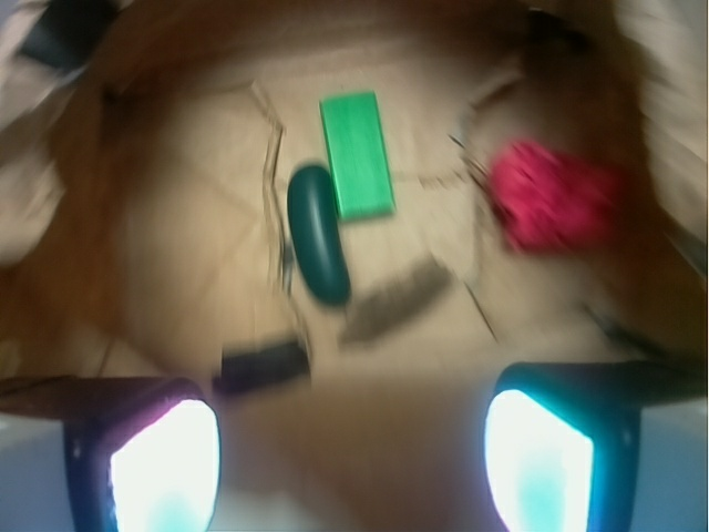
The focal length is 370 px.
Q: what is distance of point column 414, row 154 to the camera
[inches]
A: 7.6
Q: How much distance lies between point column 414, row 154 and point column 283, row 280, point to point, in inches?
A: 3.8
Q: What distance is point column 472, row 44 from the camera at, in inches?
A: 7.4
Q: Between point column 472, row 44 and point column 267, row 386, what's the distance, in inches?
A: 8.4
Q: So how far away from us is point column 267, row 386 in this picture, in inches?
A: 7.7
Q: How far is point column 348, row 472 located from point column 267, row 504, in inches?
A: 1.9
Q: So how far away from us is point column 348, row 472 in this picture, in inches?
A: 7.5
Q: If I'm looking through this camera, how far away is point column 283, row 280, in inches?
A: 7.6
